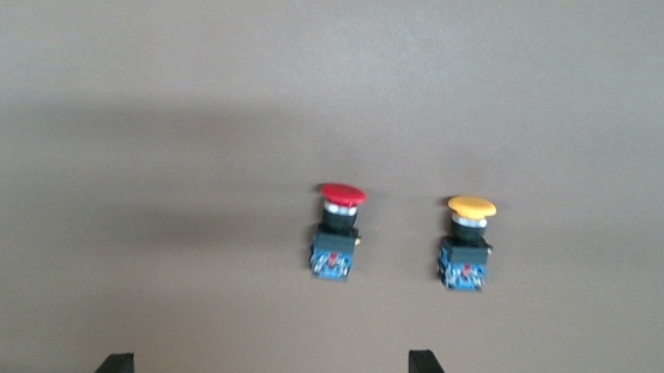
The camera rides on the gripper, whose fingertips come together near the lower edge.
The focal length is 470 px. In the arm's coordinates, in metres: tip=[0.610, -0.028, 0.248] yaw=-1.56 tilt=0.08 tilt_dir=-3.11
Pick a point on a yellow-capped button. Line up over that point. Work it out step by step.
Yellow-capped button: pixel (469, 206)
Where the gripper would land: (286, 203)
Offset right in the image ≈ 0.151 m
Offset up in the image ≈ 0.000 m
Image right, in the arm's axes = (cos(yaw), sin(yaw)) = (cos(-1.56), sin(-1.56)) = (0.011, -1.000)
Image up, in the arm's axes = (-sin(yaw), cos(yaw)) = (1.000, 0.011)
Move = offset right · image right + offset up · image up = 0.151 · (0.011, -1.000) + 0.000 · (1.000, 0.011) = (0.002, -0.151) m
Goal = tip + move = (0.610, -0.028) + (0.002, -0.151) = (0.612, -0.179) m
Distance to move = √(0.002² + (-0.151)²) = 0.151 m
Lined up already (within 0.02 m)? 0.151 ≥ 0.02, so no
